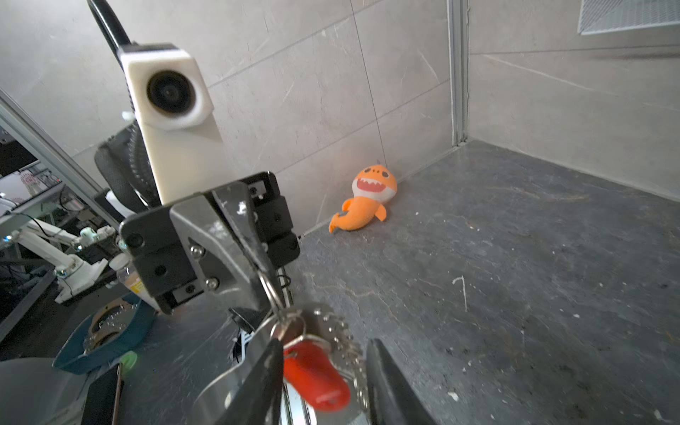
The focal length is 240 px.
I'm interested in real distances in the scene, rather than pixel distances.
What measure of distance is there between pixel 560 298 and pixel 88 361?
1.04m

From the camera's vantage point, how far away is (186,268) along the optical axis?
0.533 feet

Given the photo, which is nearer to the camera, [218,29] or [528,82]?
[218,29]

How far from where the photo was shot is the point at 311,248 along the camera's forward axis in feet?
2.24

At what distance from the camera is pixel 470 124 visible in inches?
31.27

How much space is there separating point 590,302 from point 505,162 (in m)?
0.39

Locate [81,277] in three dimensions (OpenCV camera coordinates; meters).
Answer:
(-1.004, 0.252, 0.986)

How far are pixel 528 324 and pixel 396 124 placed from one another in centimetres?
58.6

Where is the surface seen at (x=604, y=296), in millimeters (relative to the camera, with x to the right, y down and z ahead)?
(425, 118, 362)

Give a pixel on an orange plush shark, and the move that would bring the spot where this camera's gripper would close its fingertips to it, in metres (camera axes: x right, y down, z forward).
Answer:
(367, 200), offset (0.118, -0.082, 0.554)

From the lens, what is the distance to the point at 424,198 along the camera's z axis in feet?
2.17

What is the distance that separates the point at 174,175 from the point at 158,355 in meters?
0.64

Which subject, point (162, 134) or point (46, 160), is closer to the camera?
point (162, 134)

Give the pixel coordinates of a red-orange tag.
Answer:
(316, 375)

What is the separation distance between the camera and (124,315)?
682 millimetres

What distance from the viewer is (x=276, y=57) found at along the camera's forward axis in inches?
22.78

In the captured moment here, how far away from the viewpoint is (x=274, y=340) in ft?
0.30

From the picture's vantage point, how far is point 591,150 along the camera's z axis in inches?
20.63

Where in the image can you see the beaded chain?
(344, 331)

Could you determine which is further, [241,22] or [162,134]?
[241,22]
